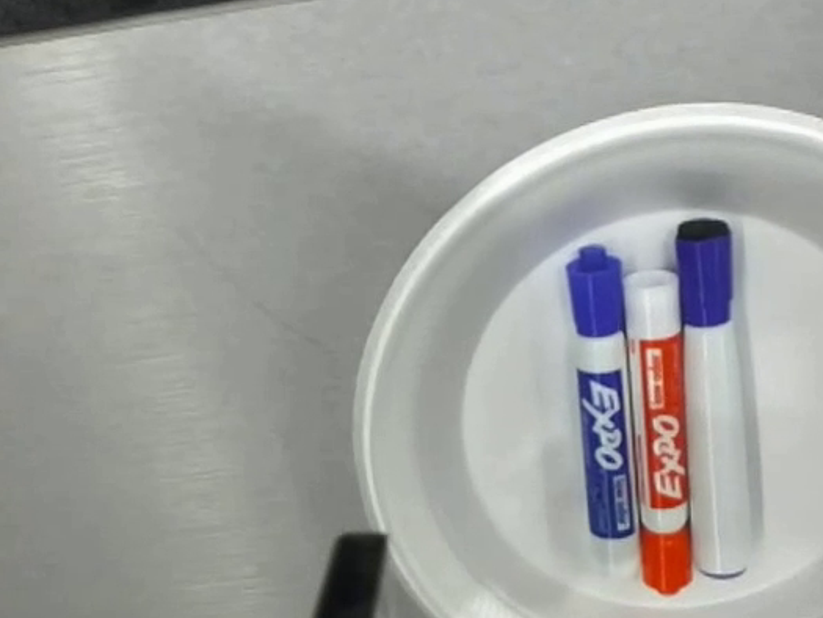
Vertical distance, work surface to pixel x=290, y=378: 0 mm
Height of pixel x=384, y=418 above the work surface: 18 mm
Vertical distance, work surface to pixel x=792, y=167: 20 mm
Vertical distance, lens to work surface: 371 mm
